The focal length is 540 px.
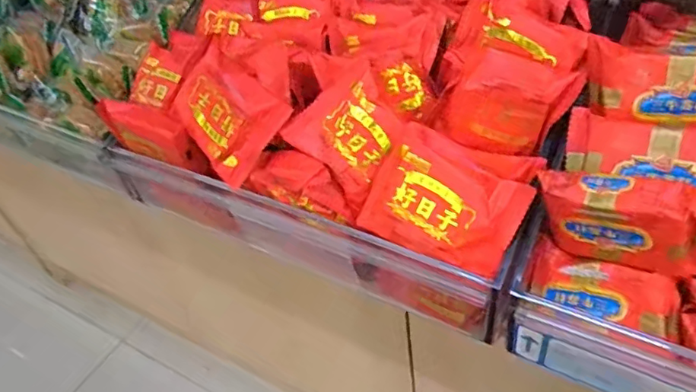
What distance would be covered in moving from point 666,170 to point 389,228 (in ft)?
0.459

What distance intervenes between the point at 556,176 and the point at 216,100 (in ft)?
0.665

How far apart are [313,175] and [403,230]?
0.063 meters

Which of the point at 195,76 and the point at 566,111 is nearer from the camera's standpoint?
the point at 566,111

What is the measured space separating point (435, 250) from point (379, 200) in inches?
1.65

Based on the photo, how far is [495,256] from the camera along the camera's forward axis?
28.0 cm

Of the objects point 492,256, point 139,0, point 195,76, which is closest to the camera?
point 492,256

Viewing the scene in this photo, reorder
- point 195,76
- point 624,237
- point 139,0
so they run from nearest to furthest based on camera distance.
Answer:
point 624,237, point 195,76, point 139,0

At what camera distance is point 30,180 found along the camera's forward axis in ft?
4.067

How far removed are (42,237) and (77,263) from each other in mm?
157

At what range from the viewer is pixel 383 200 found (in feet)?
0.978

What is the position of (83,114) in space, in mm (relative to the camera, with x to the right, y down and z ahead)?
(-204, -63, 424)

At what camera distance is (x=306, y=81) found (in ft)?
1.147

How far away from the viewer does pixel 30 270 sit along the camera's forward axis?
1.375 meters

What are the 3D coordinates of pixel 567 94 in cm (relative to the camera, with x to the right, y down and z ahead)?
(11.7, -5.4, 28.4)

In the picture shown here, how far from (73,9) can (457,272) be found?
430 mm

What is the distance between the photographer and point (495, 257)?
281 millimetres

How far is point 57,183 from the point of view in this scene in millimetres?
1305

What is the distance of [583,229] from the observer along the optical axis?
26.1 centimetres

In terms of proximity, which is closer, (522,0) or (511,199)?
(511,199)

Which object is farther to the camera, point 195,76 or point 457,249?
point 195,76

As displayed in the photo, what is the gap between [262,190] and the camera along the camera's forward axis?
34.6 centimetres

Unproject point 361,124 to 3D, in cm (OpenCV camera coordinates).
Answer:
(0.8, -4.1, 30.8)
